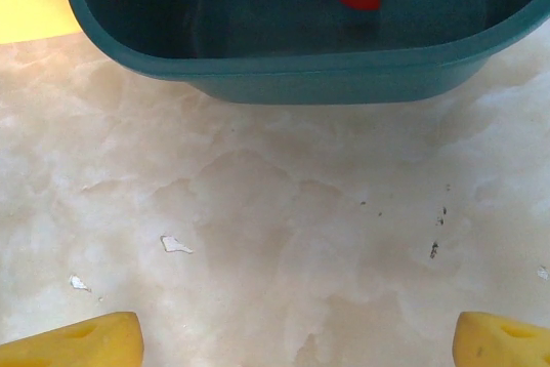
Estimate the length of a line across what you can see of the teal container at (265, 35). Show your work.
True size ≈ 13.9 cm
Edge pixels: (76, 16), (548, 16)
Size in the image = 548 − 76 = 472 px
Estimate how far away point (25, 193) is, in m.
0.205
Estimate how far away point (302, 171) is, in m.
0.176
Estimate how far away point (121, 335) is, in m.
0.083
